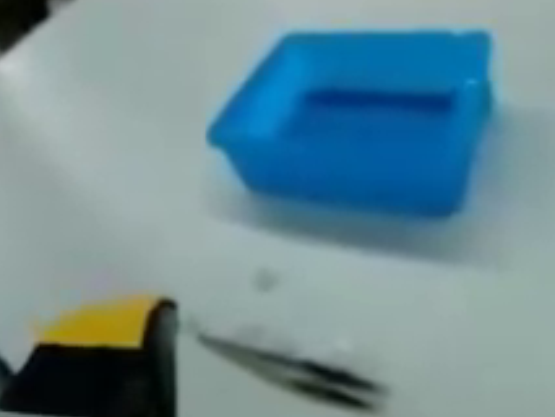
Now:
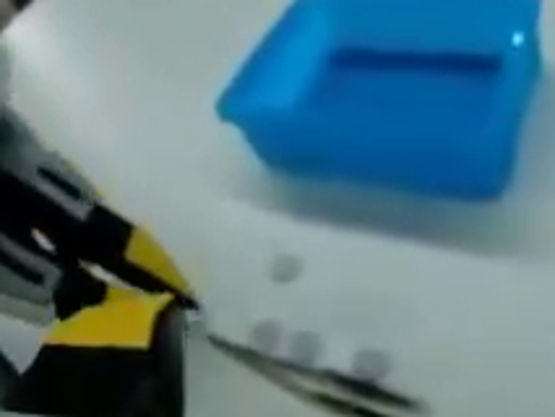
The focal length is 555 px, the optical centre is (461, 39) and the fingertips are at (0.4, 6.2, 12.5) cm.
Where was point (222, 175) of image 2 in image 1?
[209, 198]
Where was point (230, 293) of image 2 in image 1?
[216, 301]
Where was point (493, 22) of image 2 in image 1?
[451, 66]
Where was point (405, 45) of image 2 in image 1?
[375, 85]
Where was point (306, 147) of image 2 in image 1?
[287, 173]
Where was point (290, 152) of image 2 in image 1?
[272, 177]
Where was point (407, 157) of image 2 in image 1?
[377, 180]
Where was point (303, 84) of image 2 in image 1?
[284, 118]
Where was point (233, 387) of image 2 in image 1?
[221, 381]
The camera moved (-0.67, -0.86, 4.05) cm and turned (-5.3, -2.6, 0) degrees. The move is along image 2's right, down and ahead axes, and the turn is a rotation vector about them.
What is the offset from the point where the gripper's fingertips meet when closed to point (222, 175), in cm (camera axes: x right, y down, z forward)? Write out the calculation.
Match in image 1: (209, 198)
Lens distortion: too large to triangulate
Estimated depth ~ 32.7 cm
Right of the camera ~ -15.4 cm
Down from the camera ~ 8.8 cm
Offset = (right, down, depth) - fingertips = (-15.4, 8.8, 32.7) - (0.4, 6.2, 12.5) = (-15.8, 2.6, 20.2) cm
Would the fingertips close on that exact spot? no
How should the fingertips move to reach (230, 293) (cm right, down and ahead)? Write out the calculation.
Match in image 1: (216, 301)
Lens distortion: too large to triangulate
Estimated depth ~ 25.7 cm
Right of the camera ~ -12.4 cm
Down from the camera ~ 13.6 cm
Offset = (right, down, depth) - fingertips = (-12.4, 13.6, 25.7) - (0.4, 6.2, 12.5) = (-12.8, 7.4, 13.2) cm
Would the fingertips close on that exact spot? no
